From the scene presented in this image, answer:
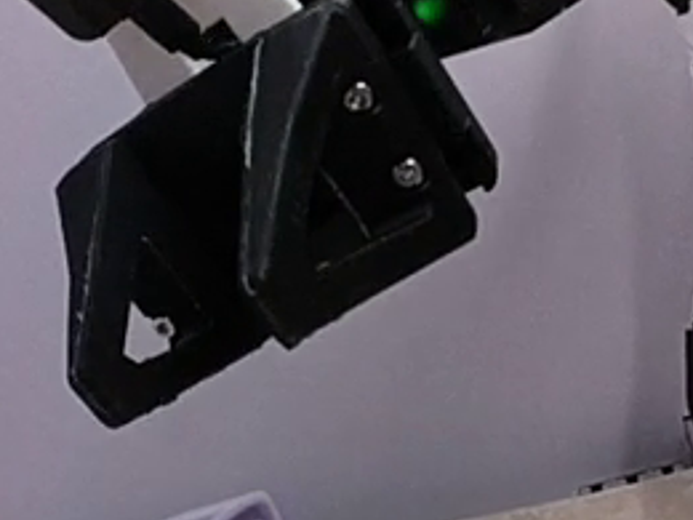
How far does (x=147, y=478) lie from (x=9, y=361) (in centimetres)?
17.1

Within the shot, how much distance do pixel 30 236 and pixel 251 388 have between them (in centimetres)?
24.1

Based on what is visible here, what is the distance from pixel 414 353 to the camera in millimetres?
774

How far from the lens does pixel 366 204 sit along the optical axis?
0.218 meters

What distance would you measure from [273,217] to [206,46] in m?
0.082

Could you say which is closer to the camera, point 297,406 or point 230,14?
point 230,14

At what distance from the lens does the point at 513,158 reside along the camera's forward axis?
2.376 ft

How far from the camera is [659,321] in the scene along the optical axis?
0.732 m

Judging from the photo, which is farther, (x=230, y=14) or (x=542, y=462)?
(x=542, y=462)

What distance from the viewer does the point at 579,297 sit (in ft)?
2.427

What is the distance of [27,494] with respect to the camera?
0.877m

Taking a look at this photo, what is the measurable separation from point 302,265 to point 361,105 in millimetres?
53

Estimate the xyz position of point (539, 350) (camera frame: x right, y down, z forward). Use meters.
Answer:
(0.157, 0.073, 0.755)

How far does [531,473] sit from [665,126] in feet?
1.020

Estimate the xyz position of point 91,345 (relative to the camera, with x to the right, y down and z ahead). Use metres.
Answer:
(-0.053, 0.017, 0.190)

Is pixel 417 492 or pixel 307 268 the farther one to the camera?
pixel 417 492

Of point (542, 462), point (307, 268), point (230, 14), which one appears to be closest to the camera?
point (307, 268)

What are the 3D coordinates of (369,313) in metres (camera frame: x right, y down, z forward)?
(0.019, 0.044, 0.772)

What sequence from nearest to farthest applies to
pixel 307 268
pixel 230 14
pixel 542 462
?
1. pixel 307 268
2. pixel 230 14
3. pixel 542 462

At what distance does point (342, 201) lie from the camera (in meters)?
0.218

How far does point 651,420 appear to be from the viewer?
750 millimetres

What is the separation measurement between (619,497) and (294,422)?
0.288m

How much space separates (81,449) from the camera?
85.3 centimetres
